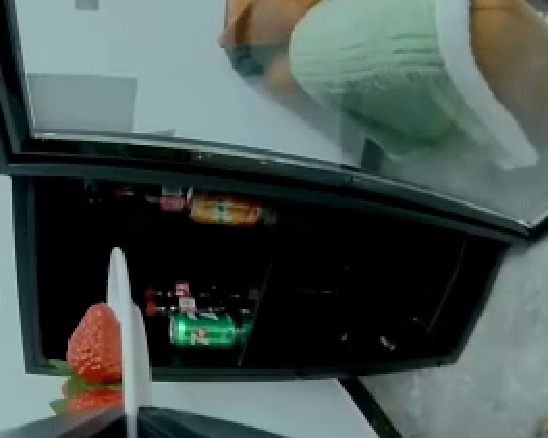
i need the depth for the spot at pixel (281,171)
Use mm. 408 millimetres
Depth estimate for the spot at pixel (146,154), please. Use mm. 330 millimetres
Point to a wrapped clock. not in this picture
Less than 200 millimetres from the camera: is that where the can at pixel (202,331) is? True or false? false
